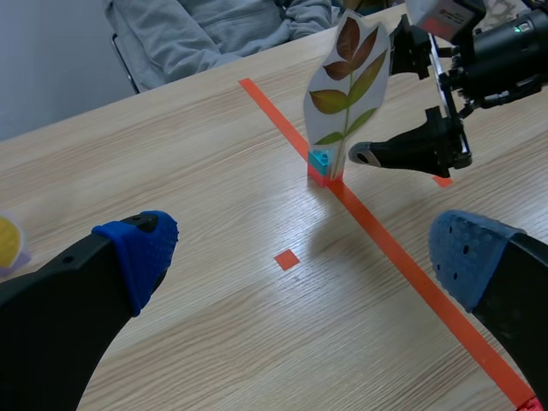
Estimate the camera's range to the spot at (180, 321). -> 32 centimeters
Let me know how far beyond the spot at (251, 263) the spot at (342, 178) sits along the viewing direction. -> 6 centimeters
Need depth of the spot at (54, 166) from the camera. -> 46 centimeters
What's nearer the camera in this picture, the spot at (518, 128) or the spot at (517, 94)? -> the spot at (517, 94)
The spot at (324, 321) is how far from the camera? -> 31 centimeters
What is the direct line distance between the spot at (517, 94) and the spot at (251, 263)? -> 28 centimeters
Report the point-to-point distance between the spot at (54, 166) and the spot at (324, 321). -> 42 centimeters
